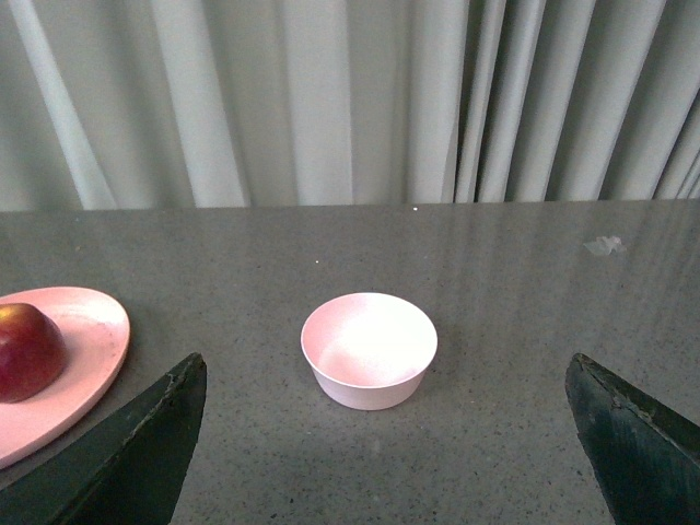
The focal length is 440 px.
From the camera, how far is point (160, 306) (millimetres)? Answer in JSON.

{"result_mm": 496}

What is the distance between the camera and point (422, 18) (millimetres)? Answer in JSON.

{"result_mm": 570}

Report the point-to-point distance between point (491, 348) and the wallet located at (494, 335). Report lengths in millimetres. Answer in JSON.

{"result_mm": null}

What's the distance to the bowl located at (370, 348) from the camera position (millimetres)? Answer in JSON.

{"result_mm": 431}

